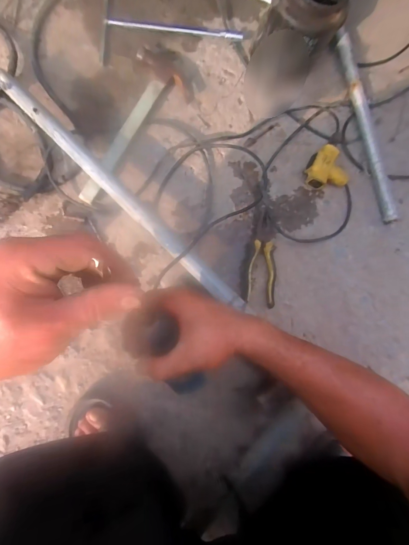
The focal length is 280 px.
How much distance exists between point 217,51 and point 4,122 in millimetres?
465

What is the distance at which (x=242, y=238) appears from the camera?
1.910ft

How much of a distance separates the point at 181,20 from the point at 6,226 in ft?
1.859

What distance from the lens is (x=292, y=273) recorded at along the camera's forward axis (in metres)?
0.597

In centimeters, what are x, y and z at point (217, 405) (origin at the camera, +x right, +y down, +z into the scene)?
(2.8, 27.8, 58.8)

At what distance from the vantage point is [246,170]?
0.603 metres

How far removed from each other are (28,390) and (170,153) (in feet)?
1.745

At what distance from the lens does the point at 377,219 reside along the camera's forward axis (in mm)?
640

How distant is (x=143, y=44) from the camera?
59.0 centimetres

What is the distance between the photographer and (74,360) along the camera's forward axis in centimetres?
53.6

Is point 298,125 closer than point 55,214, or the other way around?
point 55,214

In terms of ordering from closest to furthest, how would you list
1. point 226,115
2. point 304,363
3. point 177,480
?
point 304,363, point 177,480, point 226,115

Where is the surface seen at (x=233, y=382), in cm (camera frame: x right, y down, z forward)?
(6.1, 23.1, 59.1)

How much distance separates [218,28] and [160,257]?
52.2 centimetres

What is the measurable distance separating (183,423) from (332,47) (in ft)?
2.865

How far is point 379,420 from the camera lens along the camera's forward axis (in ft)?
0.898

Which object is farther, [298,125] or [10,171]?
[298,125]

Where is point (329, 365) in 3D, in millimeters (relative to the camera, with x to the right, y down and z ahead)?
(132, 98, 297)

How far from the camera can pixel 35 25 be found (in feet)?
1.843

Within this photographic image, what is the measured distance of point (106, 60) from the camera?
0.573 metres

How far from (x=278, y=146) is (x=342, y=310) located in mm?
381

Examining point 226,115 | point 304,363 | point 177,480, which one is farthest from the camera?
point 226,115

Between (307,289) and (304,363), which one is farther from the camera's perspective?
(307,289)
